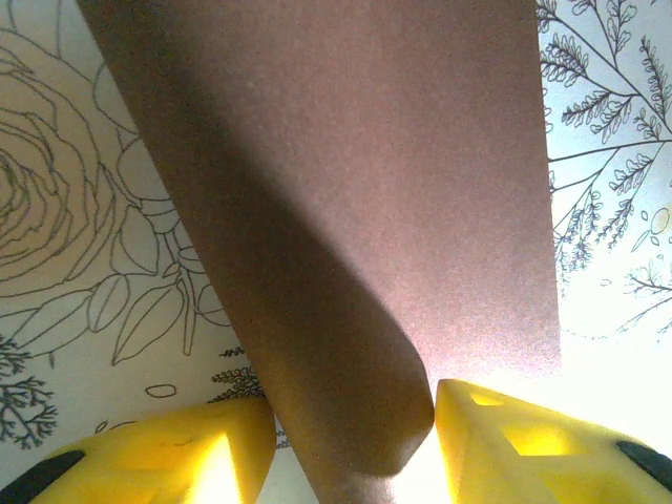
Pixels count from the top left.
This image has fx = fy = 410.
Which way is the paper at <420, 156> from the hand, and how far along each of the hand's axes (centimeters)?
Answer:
1.5 cm to the right, 5.2 cm up, 1.6 cm forward
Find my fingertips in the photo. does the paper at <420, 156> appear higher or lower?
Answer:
higher
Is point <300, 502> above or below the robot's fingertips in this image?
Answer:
below
